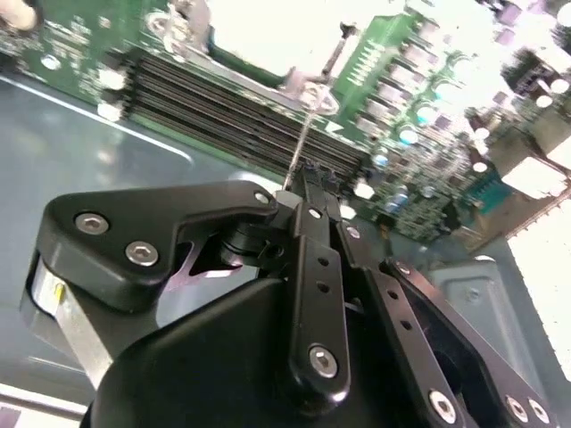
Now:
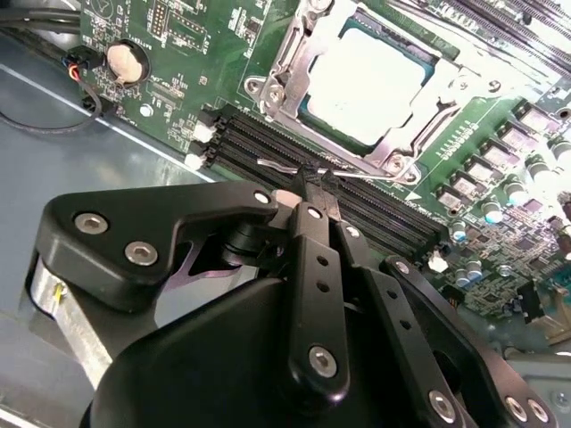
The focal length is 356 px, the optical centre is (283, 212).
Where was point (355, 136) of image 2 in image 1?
[267, 68]
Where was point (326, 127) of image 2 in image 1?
[237, 61]
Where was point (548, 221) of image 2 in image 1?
[458, 138]
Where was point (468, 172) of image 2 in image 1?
[380, 95]
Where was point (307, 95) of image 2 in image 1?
[211, 28]
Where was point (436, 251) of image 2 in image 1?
[360, 178]
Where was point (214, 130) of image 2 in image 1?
[125, 76]
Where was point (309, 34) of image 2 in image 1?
out of view
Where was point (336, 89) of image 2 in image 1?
[239, 18]
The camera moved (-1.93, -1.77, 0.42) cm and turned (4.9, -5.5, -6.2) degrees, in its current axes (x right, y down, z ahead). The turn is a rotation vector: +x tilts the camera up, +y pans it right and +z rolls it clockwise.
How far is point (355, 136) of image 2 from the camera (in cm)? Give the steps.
In image 1: (267, 68)
Lens distortion: small
Without the rotation = (267, 68) rotated by (-4.9, 5.5, 6.2) degrees = (315, 103)
Shift in x = 315 - 355 = -40 px
Pixels from centre = 315 - 283 = 32 px
Depth = (focal length * move right - pixels from centre * move ahead) / shift = (356 * (-1.93) - 32 * 0.42) / (-40) = (-687.08 - 13.44) / (-40) = -700.52 / (-40) = 17.5 cm
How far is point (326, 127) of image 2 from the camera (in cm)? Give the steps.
In image 1: (237, 61)
Lens distortion: small
Without the rotation = (237, 61) rotated by (-4.9, 5.5, 6.2) degrees = (287, 94)
Shift in x = 287 - 326 = -39 px
Pixels from centre = 287 - 283 = 4 px
Depth = (focal length * move right - pixels from centre * move ahead) / shift = (356 * (-1.93) - 4 * 0.42) / (-39) = (-687.08 - 1.68) / (-39) = -688.76 / (-39) = 17.7 cm
